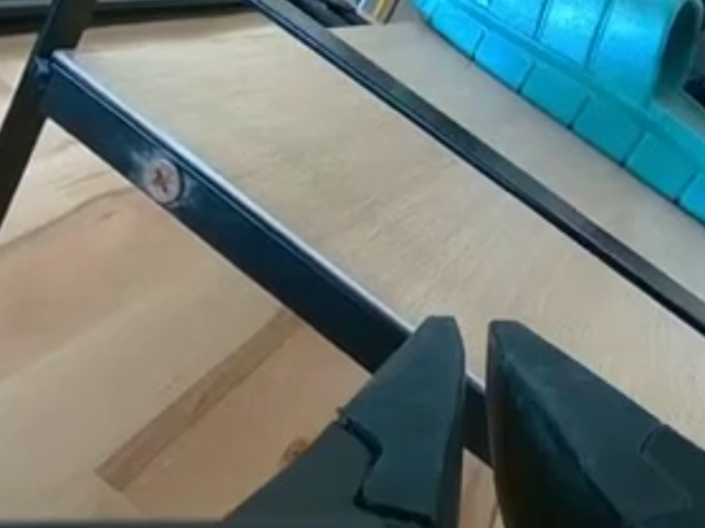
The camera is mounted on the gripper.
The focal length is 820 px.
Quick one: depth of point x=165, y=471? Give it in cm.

roughly 32.7 centimeters

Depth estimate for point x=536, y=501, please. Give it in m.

roughly 0.080 meters

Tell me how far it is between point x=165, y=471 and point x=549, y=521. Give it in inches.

roughly 10.7 inches

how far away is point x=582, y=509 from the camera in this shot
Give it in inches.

roughly 2.7 inches

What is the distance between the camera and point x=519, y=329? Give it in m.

roughly 0.101 meters

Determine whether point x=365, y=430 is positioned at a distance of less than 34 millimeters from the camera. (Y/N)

N

